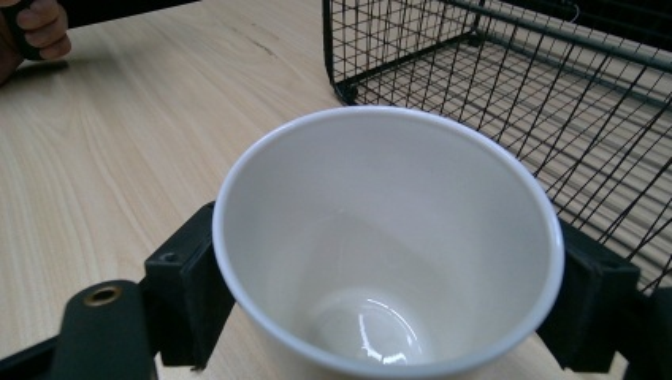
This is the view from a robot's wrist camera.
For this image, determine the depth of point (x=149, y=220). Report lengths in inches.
Estimated at 8.0 inches.
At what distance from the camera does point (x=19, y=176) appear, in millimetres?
228 millimetres from the camera.
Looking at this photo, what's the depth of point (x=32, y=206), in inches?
It's about 8.3 inches away.
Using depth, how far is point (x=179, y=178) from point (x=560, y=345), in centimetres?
My estimate is 22.1 centimetres.
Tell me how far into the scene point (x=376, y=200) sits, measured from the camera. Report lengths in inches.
It's roughly 4.1 inches from the lens.
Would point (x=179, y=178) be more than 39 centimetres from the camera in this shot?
No
